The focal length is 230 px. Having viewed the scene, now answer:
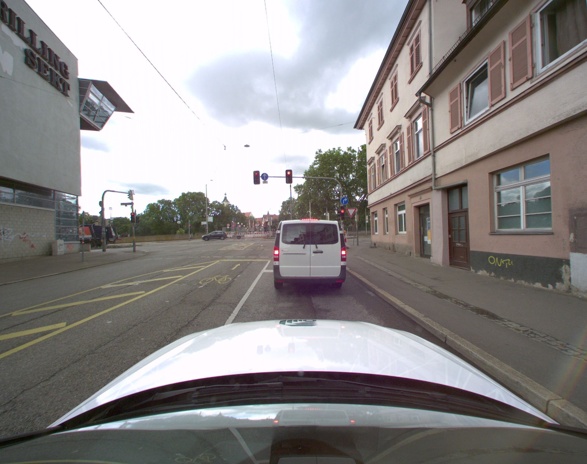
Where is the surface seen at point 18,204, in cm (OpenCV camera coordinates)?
(-1714, -169, 1424)

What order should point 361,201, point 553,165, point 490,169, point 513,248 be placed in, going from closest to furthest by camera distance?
point 553,165, point 513,248, point 490,169, point 361,201

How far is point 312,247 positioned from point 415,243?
8053 millimetres

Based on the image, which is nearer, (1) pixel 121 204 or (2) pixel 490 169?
(2) pixel 490 169

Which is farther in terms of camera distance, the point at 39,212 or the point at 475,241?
the point at 39,212

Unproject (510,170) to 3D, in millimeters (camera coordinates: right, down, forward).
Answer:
(6061, -1702, 6306)

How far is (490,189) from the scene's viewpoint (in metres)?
6.83

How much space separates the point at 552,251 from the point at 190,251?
18.8m

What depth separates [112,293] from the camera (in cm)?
594

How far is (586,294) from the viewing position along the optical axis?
4541mm

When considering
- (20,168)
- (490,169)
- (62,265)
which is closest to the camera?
(490,169)

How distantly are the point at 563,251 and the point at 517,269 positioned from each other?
3.90 feet

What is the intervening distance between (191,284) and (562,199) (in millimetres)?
9423

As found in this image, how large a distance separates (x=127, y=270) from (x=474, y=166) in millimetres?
13648

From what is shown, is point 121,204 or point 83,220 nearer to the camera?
point 83,220

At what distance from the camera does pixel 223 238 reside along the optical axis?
4031 cm

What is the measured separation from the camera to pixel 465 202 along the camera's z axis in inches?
320

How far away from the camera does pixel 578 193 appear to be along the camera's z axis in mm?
4674

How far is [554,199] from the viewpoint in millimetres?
5119

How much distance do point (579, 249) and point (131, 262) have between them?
17210mm

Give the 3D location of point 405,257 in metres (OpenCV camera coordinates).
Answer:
(5.54, 1.28, 11.23)

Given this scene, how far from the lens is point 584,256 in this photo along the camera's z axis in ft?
15.0

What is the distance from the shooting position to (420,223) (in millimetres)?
11236
